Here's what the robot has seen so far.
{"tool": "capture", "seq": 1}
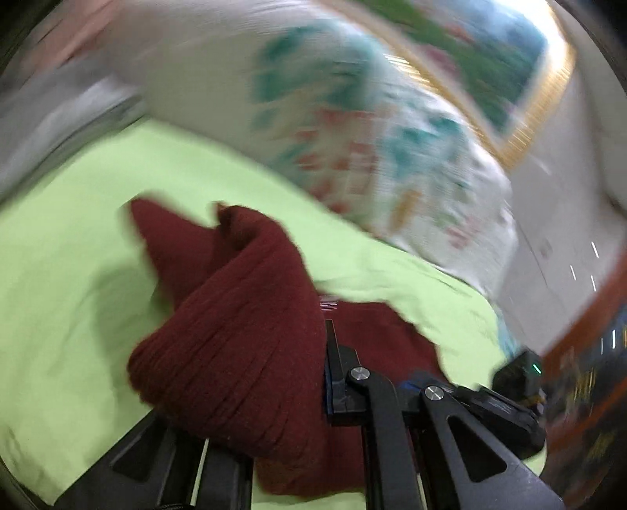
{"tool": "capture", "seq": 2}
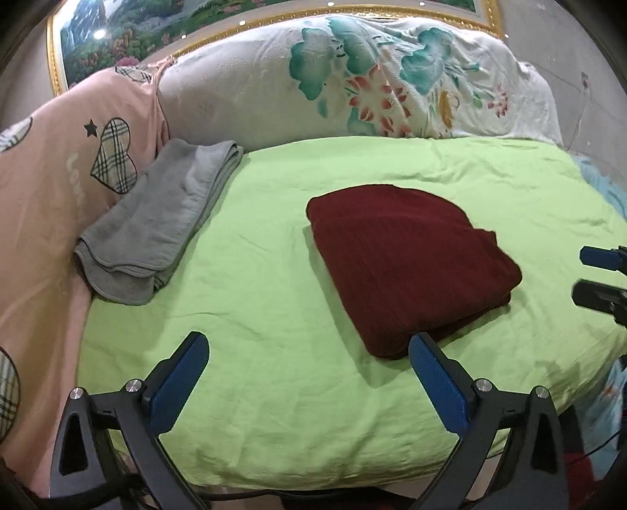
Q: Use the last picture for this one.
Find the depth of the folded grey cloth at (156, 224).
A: It's 417 mm away.
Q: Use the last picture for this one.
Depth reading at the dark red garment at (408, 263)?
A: Looks like 239 mm.
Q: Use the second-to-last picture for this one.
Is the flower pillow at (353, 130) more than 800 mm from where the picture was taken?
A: no
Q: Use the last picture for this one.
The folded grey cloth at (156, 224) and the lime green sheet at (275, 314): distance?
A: I'd say 325 mm.
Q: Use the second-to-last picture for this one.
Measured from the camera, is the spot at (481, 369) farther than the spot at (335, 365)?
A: yes
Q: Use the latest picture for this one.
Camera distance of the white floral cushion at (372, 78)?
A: About 493 mm from the camera.
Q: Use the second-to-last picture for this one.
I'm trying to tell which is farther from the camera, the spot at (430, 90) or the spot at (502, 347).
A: Farther: the spot at (502, 347)
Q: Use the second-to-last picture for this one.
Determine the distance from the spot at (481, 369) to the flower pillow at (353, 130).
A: Just about 600 mm.
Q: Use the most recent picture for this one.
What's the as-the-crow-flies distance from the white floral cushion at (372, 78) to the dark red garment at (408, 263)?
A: 564 mm or so.
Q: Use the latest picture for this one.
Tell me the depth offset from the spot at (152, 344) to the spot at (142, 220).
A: I'd say 155 mm.
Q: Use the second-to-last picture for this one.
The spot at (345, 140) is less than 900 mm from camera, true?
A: yes
